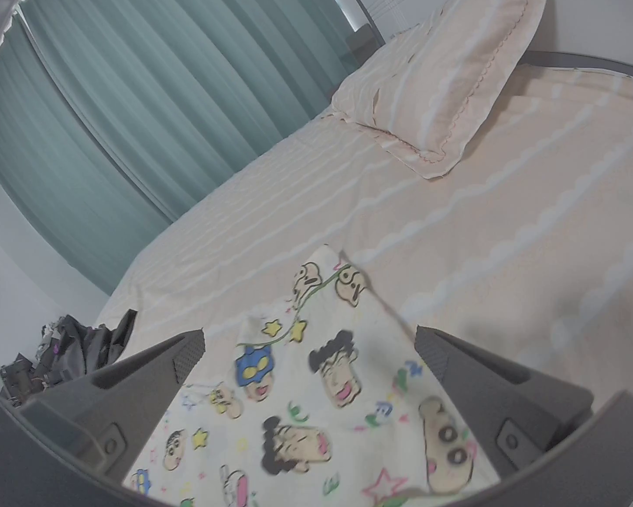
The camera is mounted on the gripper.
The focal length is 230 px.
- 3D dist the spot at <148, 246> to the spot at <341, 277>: 153.5 cm
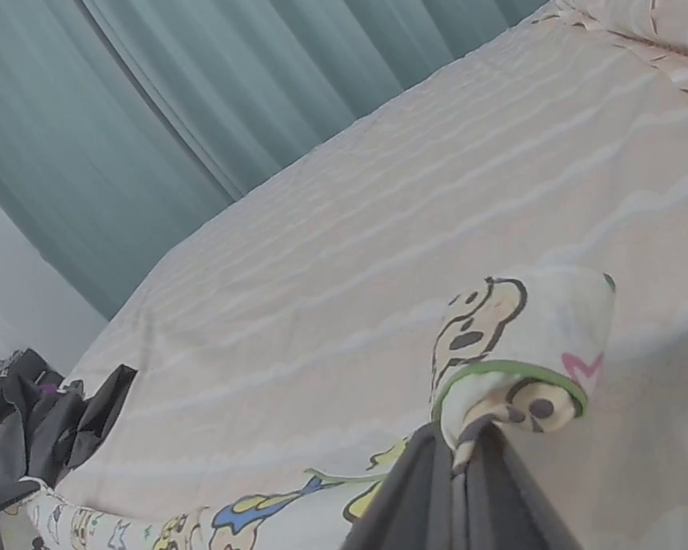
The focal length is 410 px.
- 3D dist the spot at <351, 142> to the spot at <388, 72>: 54.0 cm
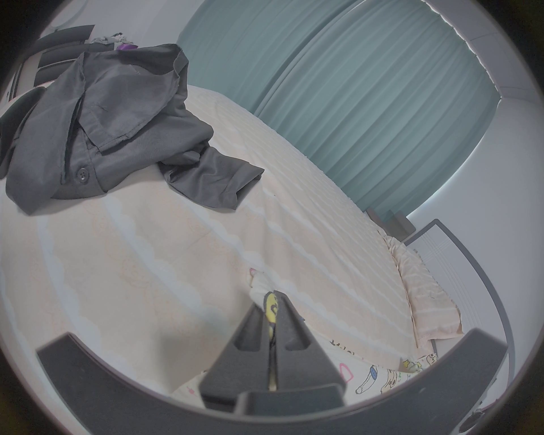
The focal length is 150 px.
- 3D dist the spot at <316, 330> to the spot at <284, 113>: 138.4 cm
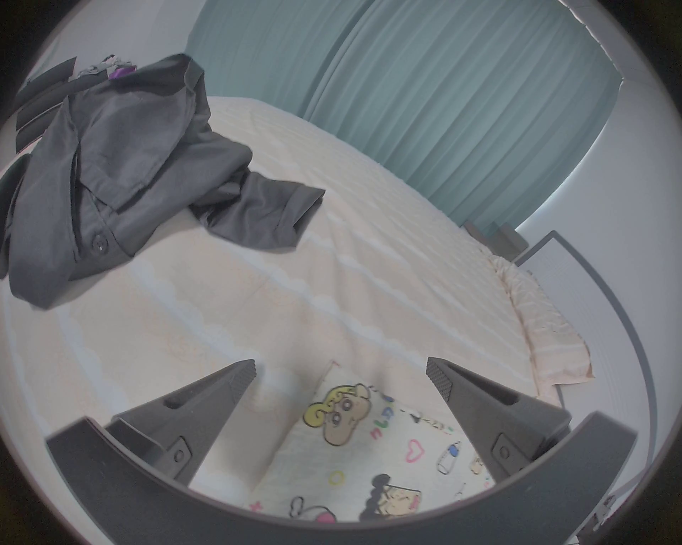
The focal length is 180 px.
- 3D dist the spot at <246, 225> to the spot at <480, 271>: 71.2 cm
